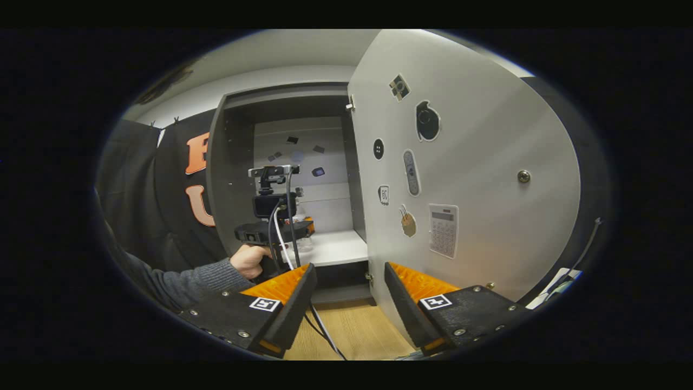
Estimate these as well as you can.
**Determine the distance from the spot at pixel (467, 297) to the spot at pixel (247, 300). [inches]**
5 in

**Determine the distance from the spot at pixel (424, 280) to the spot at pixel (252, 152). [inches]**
29 in

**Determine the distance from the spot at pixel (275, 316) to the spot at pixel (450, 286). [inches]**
4 in

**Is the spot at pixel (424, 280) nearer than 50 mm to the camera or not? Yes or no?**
no

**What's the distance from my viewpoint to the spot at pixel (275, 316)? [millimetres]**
64 mm

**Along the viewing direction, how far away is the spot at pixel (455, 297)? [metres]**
0.07 m

